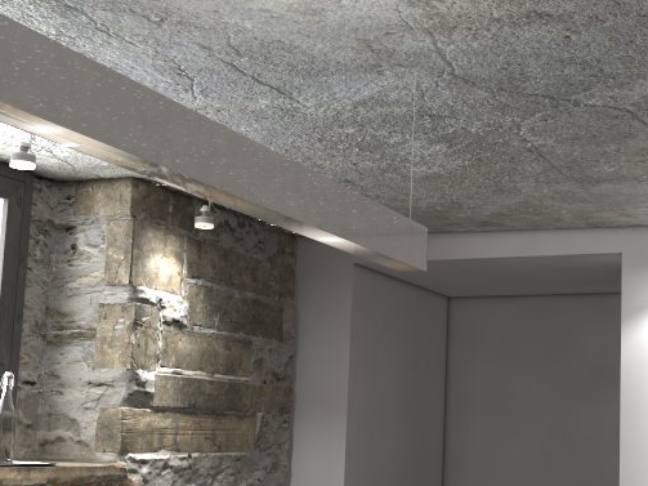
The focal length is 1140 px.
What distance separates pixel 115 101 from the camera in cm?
171

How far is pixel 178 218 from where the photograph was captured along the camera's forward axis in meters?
4.65

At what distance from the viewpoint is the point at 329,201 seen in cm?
236

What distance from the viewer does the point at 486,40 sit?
106 inches

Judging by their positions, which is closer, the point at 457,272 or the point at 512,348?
the point at 457,272

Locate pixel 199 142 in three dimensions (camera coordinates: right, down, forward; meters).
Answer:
(-0.20, -0.17, 1.92)

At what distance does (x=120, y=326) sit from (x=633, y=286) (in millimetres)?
2171

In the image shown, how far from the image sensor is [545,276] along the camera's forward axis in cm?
573

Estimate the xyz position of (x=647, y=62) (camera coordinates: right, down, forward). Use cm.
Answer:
(80, -45, 278)

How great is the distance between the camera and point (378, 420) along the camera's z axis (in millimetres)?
5701

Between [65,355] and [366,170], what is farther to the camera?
[65,355]

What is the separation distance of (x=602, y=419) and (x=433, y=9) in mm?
4159

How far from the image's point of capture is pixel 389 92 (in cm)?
315

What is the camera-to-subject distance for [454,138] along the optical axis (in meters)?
3.61

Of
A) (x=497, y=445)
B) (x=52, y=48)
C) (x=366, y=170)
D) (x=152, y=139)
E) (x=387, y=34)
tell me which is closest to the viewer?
(x=52, y=48)

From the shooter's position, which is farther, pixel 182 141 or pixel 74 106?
pixel 182 141

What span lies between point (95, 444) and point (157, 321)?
52cm

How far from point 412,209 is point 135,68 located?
1954 mm

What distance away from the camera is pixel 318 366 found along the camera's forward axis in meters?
5.48

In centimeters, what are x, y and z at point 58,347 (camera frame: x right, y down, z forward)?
(-101, 40, 446)

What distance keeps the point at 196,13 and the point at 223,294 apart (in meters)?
2.43

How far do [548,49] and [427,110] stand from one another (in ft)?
2.08

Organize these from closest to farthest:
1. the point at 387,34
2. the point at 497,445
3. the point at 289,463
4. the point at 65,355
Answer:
1. the point at 387,34
2. the point at 65,355
3. the point at 289,463
4. the point at 497,445
